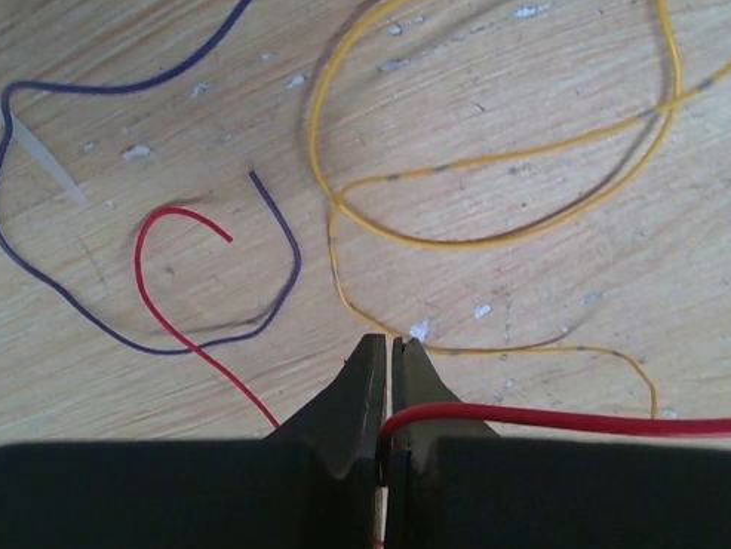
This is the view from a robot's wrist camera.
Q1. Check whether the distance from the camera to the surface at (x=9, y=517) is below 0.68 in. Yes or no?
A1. No.

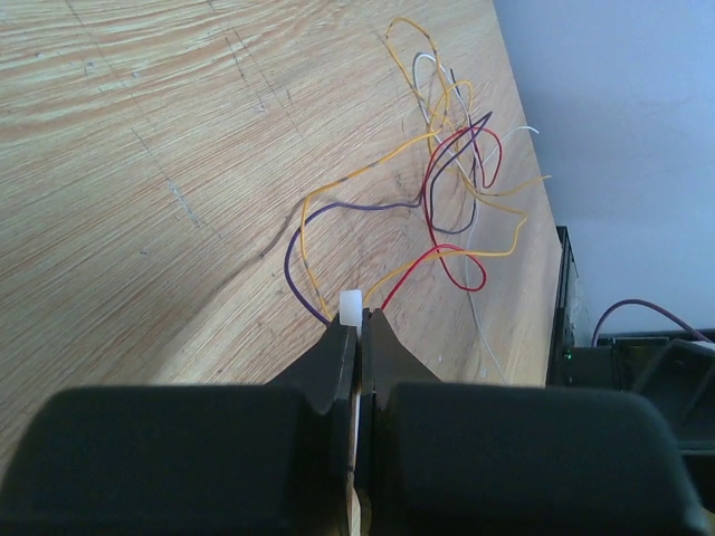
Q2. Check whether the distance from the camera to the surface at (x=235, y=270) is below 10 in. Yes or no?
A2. Yes.

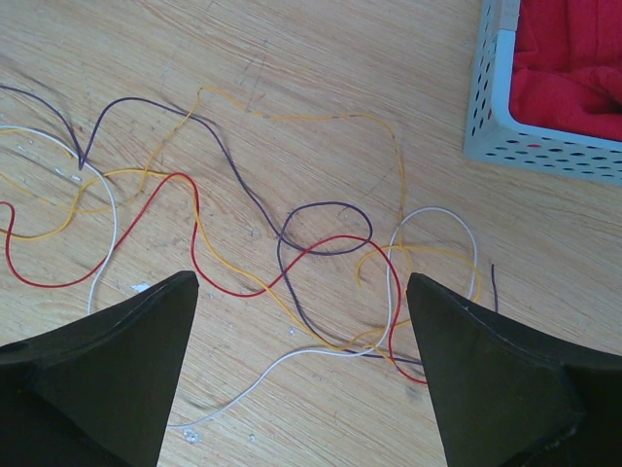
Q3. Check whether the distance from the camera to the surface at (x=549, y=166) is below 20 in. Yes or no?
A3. Yes.

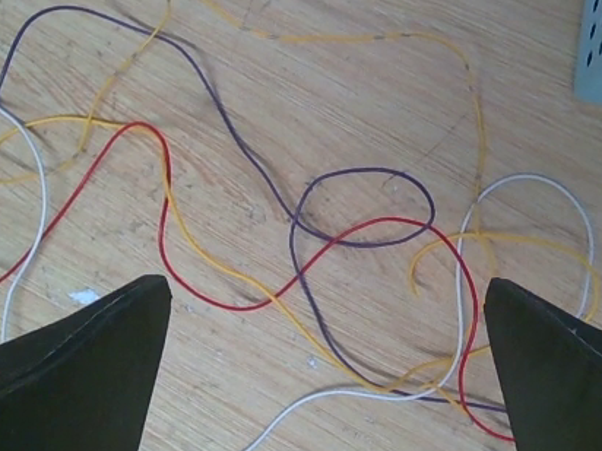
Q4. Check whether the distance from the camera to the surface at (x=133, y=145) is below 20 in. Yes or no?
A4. Yes.

